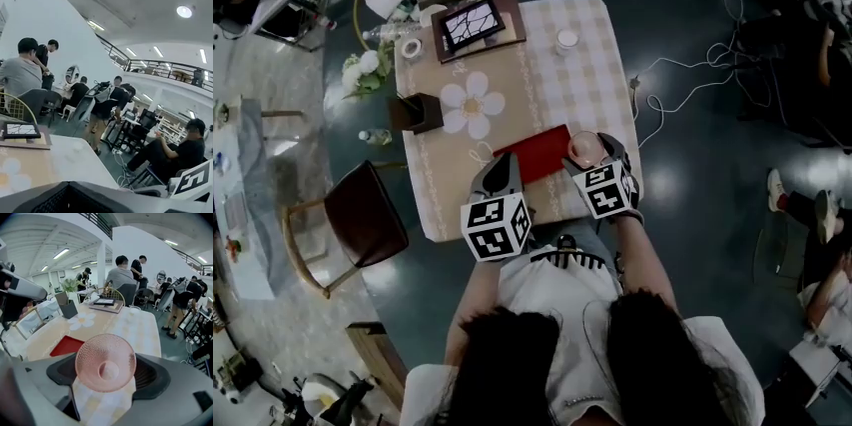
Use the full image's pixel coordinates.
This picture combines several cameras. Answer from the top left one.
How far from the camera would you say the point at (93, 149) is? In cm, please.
172.8 centimetres
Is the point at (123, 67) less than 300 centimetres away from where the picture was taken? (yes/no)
no
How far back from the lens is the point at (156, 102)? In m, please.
4.758 metres
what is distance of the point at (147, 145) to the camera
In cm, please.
159.8 centimetres
